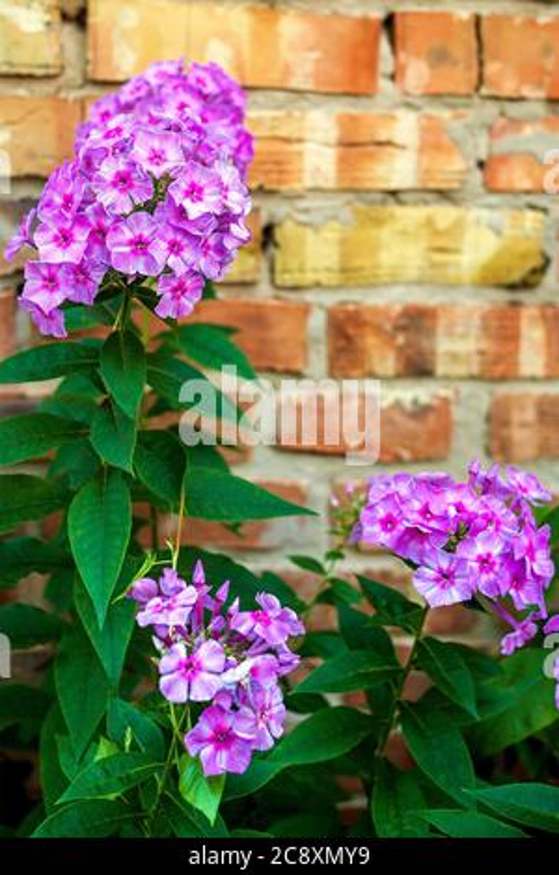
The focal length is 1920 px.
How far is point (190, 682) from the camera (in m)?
1.20
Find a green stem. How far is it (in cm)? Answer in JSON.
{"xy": [399, 689], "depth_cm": 141.8}
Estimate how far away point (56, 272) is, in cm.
129.8
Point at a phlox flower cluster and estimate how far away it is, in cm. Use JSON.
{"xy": [220, 663], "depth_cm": 120.0}
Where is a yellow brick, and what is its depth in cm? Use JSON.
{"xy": [414, 248], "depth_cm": 169.5}
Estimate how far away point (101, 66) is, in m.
1.64
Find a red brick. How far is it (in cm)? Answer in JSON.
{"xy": [354, 151], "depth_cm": 168.1}
